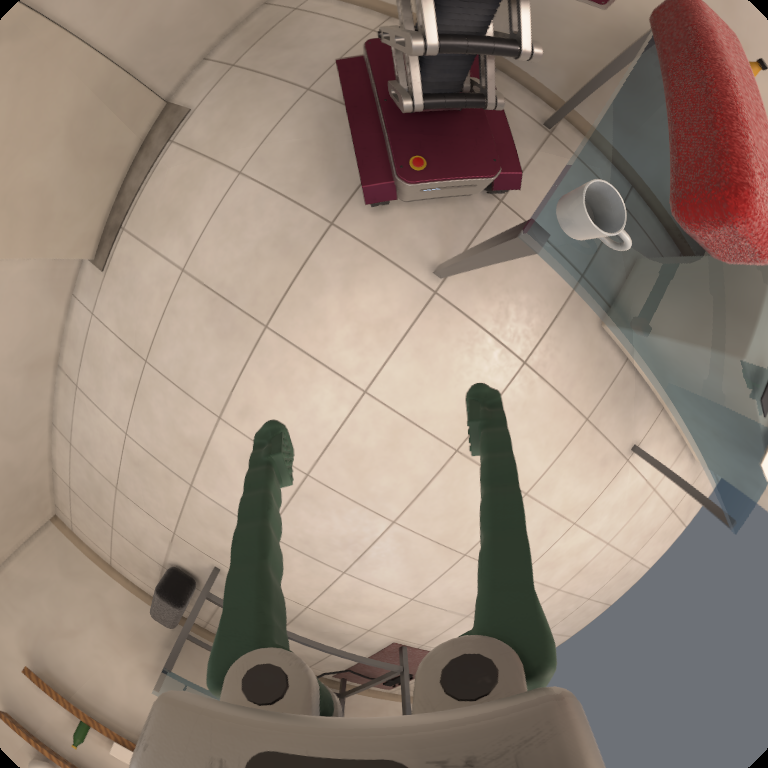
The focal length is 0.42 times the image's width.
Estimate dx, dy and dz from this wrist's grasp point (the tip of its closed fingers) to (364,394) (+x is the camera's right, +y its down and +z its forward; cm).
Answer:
(-7.0, 1.9, 102.9)

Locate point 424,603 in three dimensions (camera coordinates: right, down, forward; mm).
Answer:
(237, 1283, 1550)

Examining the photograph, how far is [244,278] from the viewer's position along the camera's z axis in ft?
3.528

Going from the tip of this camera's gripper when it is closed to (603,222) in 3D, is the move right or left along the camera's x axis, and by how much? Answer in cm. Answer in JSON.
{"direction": "right", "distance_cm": 28.9}

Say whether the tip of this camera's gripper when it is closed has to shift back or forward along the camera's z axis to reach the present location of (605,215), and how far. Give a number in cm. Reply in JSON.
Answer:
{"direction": "forward", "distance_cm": 13.0}

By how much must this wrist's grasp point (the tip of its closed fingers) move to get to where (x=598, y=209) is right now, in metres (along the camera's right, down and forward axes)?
(0.286, -0.251, 0.137)

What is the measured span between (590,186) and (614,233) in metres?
0.068

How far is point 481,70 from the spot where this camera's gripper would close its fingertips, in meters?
0.872

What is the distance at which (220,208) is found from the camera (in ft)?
3.265

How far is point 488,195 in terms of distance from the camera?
1.000 m

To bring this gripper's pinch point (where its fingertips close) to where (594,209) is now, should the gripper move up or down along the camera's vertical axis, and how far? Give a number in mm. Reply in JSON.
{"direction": "up", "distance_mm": 254}

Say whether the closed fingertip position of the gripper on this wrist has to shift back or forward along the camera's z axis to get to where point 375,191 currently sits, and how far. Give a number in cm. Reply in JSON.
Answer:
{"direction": "forward", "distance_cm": 67.0}

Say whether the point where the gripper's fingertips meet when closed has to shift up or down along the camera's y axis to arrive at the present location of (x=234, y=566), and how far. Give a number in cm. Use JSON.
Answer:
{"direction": "down", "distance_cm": 2.9}

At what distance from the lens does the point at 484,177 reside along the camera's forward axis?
0.757 m

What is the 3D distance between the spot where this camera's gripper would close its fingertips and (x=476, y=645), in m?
0.136

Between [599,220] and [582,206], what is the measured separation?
82 mm

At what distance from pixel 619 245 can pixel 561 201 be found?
0.095m

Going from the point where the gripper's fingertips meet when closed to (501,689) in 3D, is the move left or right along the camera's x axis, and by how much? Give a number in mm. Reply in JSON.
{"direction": "right", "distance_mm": 22}

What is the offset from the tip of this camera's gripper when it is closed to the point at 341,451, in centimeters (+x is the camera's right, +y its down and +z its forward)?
(-16.8, 25.2, 109.3)

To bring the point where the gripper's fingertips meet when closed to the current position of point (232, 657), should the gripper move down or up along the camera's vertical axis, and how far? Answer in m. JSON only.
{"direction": "down", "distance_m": 0.034}
